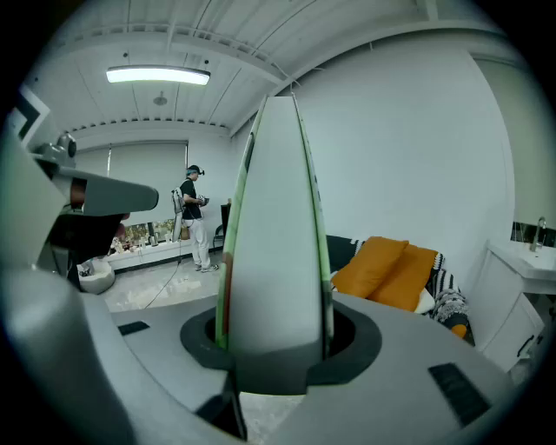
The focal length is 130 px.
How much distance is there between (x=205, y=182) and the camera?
2.710 m

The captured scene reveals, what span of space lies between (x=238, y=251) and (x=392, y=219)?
4.242 ft

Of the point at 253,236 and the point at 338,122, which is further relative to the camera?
the point at 338,122

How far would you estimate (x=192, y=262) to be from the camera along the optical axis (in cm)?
228.7

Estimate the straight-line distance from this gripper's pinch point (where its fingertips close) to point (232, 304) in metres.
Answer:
0.055

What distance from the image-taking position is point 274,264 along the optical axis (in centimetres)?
6.0

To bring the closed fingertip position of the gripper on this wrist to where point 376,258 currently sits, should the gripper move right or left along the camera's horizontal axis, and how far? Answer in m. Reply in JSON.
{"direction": "right", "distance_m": 0.622}

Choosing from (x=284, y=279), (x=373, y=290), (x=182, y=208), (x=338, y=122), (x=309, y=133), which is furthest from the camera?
(x=182, y=208)

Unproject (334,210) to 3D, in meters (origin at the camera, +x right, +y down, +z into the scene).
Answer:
(0.572, -0.123, 1.327)

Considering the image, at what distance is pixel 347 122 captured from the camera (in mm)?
1056

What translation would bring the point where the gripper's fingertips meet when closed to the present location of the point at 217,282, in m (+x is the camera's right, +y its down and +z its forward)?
(-0.883, 0.801, 1.574)

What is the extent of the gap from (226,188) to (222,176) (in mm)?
310

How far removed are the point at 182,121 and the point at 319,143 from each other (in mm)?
3016

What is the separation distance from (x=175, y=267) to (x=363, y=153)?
10.913 feet

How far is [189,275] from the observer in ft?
6.001

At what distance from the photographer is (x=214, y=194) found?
9.329 ft

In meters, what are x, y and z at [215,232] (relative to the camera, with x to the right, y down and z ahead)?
(-1.472, 0.233, 2.836)

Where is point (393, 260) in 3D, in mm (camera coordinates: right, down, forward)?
(668, 222, 611)

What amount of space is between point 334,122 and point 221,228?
289.7 cm

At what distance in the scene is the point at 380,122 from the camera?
32.81 inches

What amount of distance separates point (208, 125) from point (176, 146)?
2.928 ft

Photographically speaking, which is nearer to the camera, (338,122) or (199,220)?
(338,122)

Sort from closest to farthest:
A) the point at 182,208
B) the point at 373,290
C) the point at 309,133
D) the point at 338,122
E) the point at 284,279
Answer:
1. the point at 284,279
2. the point at 373,290
3. the point at 338,122
4. the point at 309,133
5. the point at 182,208

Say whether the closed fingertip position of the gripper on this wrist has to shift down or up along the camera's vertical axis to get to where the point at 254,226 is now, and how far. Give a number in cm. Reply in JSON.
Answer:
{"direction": "up", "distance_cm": 5.1}

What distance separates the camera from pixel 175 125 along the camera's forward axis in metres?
1.987

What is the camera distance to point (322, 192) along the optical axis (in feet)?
4.605
